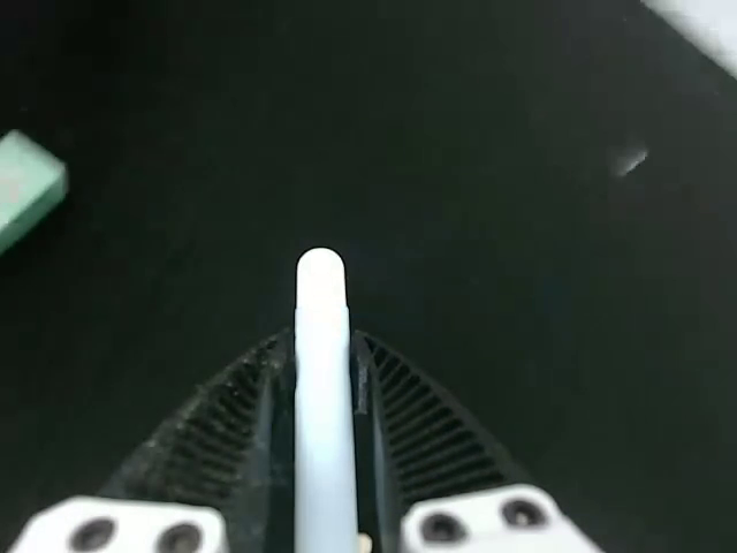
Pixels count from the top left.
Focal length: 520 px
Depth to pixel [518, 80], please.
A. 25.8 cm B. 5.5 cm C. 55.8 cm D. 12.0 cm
A.

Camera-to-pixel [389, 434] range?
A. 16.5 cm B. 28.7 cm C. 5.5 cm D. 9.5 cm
D.

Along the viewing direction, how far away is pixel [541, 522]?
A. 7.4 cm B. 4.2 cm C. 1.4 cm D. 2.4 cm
A.

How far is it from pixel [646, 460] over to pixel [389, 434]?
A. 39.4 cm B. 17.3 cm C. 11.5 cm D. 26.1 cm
B.

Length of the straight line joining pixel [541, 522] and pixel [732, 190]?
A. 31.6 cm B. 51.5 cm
A.

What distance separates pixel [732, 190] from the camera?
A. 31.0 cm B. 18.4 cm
A.

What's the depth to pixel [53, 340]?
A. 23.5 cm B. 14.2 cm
B.

